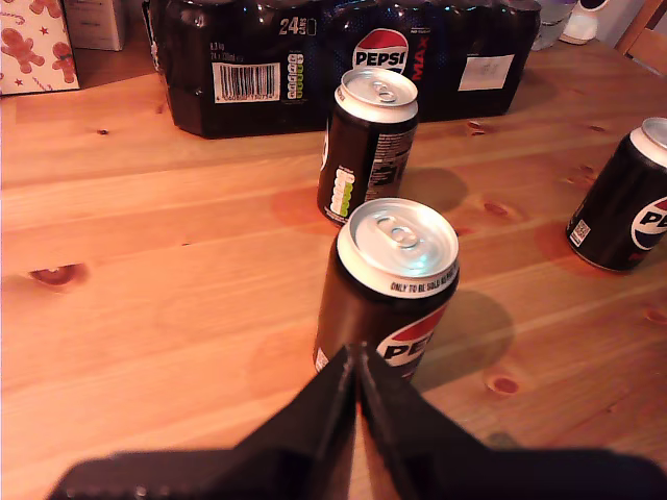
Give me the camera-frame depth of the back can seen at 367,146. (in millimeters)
327
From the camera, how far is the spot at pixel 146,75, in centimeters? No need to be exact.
51
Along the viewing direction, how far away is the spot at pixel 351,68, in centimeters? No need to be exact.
45
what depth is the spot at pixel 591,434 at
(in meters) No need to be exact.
0.29
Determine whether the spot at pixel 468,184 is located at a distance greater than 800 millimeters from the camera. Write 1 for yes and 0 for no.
0
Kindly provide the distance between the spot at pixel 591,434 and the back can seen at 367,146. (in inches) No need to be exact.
9
